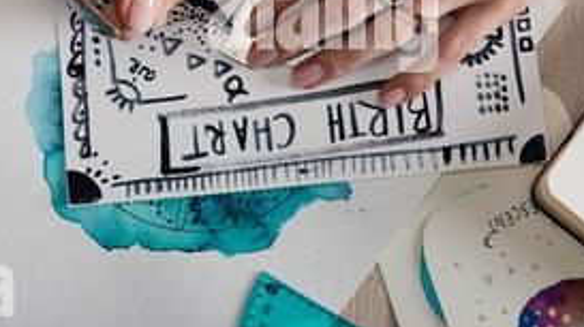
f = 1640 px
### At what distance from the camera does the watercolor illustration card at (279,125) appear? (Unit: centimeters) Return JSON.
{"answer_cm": 71.9}

